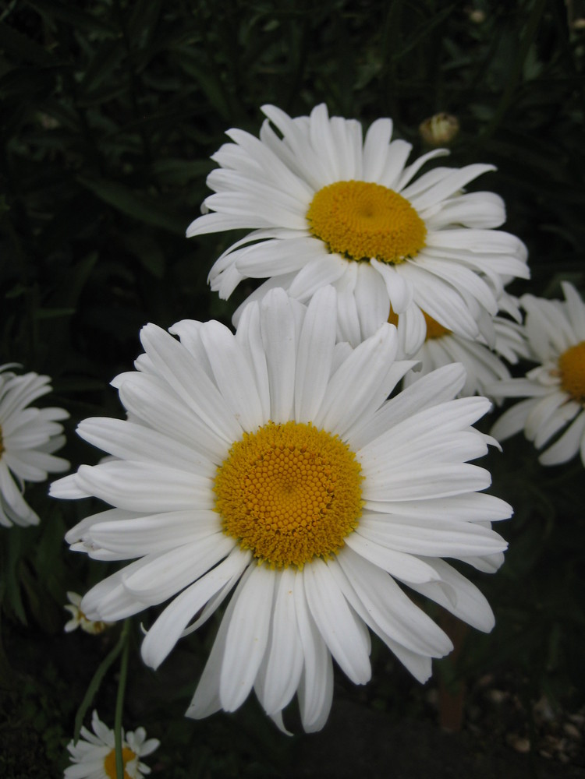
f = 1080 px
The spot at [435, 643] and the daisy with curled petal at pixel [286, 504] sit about 0.04 m from each other.
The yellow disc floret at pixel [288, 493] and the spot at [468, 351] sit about 0.08 m from each other.
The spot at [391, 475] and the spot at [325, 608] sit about 0.03 m from each other.
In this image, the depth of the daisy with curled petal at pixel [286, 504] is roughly 0.20 m.
